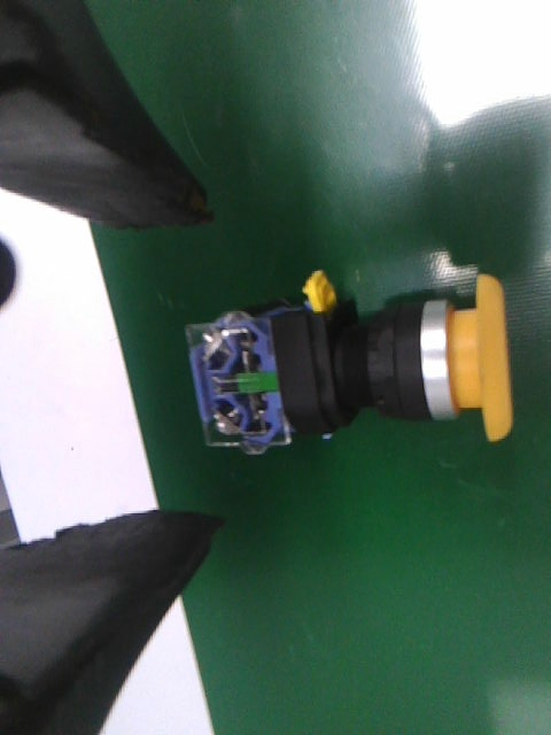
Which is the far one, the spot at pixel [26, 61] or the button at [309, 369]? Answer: the button at [309, 369]
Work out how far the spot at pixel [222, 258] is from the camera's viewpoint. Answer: 16.8 centimeters
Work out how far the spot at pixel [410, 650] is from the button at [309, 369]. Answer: 9.3 centimeters
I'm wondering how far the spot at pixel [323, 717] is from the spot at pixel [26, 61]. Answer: 19.3 centimeters
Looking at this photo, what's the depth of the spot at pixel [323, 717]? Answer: 18.3 centimeters
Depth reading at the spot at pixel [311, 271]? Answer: 16.1 centimeters
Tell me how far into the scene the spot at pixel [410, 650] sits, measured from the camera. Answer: 16.8 centimeters
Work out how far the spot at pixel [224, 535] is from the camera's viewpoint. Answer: 17.9 centimeters
